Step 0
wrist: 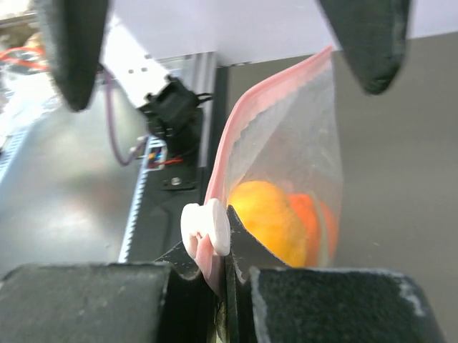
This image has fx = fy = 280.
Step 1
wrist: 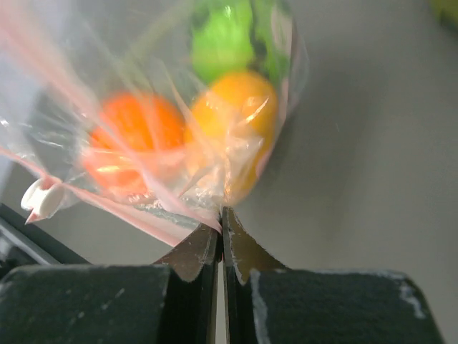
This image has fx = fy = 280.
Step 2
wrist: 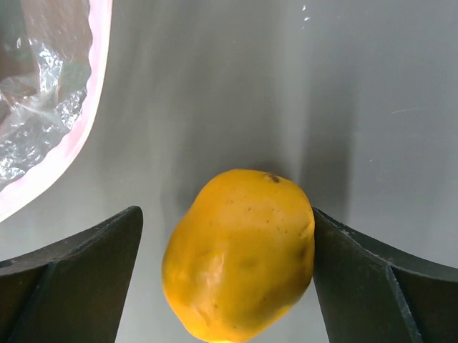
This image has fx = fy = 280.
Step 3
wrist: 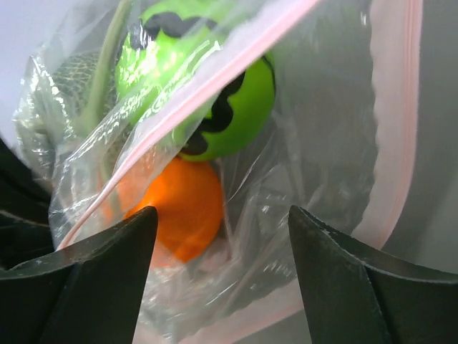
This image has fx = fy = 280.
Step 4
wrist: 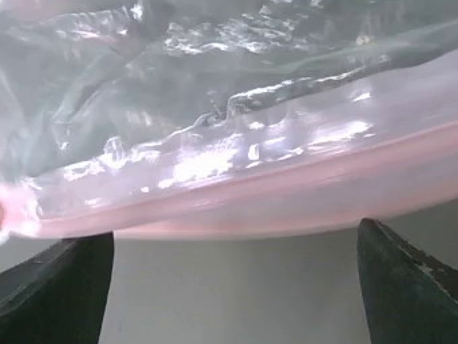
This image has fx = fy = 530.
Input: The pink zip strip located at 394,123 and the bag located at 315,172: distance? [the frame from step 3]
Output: 56 mm
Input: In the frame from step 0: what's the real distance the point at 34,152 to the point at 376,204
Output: Close to 725 mm.
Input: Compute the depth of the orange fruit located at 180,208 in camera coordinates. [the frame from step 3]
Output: Maybe 159 mm.
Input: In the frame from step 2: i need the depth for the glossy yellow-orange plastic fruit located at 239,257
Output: Maybe 107 mm.
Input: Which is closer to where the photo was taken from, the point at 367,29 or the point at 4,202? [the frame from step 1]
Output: the point at 367,29
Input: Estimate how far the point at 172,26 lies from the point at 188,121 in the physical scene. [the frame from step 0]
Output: I'd say 339 mm.
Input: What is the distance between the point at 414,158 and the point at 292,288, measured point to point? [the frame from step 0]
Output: It comes to 510 mm.
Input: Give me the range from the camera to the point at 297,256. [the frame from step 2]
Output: Approximately 112 mm.
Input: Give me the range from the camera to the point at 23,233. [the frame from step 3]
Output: I'd estimate 156 mm.
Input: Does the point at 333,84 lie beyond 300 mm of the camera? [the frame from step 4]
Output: No
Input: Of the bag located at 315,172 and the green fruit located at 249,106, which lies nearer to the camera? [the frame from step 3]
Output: The green fruit is the nearer one.
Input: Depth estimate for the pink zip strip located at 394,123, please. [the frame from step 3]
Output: 169 mm.
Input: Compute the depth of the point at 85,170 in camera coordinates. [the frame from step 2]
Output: Around 180 mm.
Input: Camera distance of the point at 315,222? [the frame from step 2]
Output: Approximately 126 mm.
